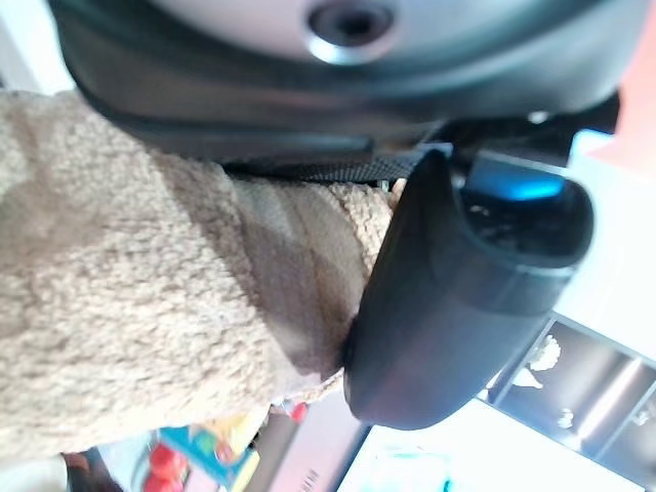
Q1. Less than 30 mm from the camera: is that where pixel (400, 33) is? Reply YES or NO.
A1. NO

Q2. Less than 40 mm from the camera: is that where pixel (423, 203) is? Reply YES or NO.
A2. NO

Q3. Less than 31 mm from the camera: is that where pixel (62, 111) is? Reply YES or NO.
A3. NO

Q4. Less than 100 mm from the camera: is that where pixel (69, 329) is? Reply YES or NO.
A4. YES

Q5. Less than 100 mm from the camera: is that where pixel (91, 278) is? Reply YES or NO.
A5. YES

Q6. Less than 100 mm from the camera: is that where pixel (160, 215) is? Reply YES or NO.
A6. YES

